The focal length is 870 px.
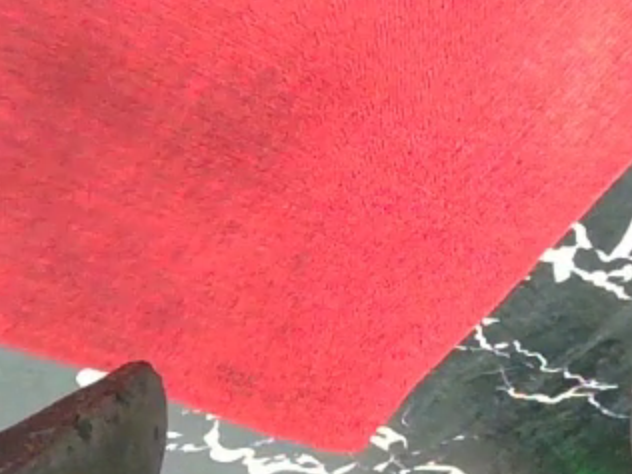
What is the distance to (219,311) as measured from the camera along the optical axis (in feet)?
0.773

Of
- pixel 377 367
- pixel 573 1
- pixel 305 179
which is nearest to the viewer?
pixel 573 1

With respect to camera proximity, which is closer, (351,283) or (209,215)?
(209,215)

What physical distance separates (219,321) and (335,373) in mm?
43

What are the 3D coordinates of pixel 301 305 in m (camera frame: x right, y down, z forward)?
(-0.003, 0.019, 0.239)

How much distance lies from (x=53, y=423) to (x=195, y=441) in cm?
16.1

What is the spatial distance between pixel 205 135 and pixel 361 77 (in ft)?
0.123

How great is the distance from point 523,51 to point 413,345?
0.327 feet

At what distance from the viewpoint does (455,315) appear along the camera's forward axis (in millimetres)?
254

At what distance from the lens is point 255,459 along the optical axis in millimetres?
280

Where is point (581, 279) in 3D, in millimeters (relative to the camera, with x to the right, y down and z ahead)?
(81, 13, 256)

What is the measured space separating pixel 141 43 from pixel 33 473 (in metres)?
0.107

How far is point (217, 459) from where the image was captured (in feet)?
0.908

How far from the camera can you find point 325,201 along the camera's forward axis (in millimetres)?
218

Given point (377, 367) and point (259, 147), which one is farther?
point (377, 367)

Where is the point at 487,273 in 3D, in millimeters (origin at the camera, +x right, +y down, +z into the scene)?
(50, 10, 245)

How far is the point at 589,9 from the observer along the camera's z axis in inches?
7.54

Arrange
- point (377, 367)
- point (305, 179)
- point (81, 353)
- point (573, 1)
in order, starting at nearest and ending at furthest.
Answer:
point (573, 1), point (305, 179), point (81, 353), point (377, 367)

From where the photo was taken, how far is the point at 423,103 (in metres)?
0.201

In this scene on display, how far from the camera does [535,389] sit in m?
0.286

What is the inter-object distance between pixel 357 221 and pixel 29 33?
3.48 inches

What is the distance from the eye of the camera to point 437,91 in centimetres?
20.0
